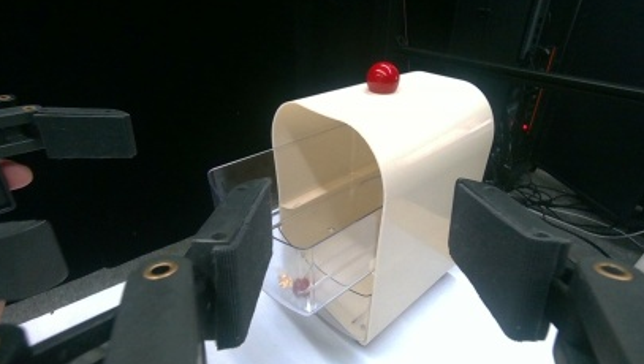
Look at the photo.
**Say which is nearer to the lens: the hood near <416, 200> or the spot at pixel <154, 117>.**
The hood near <416, 200>

**Say which is nearer to the lens: the spot at pixel <345, 181> or the spot at pixel <239, 21>.**
The spot at pixel <345, 181>

**Say which is nearer to the lens: the spot at pixel <562, 168> or the spot at pixel <473, 312>.**
The spot at pixel <473, 312>

**The spot at pixel <451, 328> — depth?**
Approximately 33.4cm

